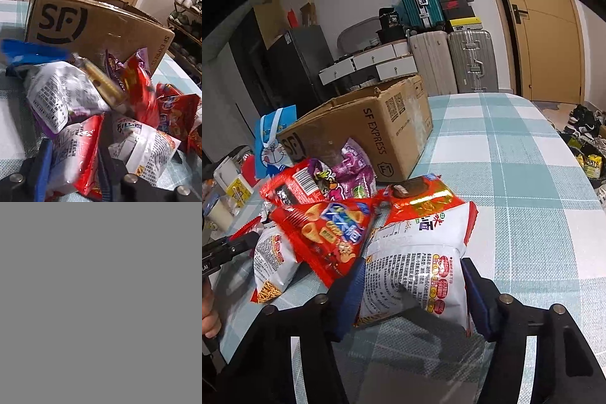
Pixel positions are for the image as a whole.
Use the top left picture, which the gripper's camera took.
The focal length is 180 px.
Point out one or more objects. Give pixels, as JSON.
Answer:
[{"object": "open cardboard box", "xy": [96, 24]}]

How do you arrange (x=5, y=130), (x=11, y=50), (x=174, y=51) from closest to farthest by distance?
(x=5, y=130), (x=11, y=50), (x=174, y=51)

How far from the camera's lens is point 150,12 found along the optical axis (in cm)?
255.5

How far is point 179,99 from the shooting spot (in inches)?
9.08

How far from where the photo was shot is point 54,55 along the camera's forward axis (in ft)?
0.761

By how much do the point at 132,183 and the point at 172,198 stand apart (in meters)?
0.021

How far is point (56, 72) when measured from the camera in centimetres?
17.3

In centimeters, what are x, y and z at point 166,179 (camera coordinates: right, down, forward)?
(9.7, 10.9, 22.4)

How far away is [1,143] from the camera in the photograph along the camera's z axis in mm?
168

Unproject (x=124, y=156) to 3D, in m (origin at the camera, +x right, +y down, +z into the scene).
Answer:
(0.021, 0.049, 0.151)

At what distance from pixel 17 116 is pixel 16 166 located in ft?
0.218

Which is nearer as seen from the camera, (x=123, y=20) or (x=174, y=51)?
(x=123, y=20)

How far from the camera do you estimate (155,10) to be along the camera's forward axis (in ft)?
8.068

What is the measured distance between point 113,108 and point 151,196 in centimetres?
13.7

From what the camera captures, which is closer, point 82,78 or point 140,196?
point 140,196

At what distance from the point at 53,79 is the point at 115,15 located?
0.131 metres

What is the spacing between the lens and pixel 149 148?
0.535 feet

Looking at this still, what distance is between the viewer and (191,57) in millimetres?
1756
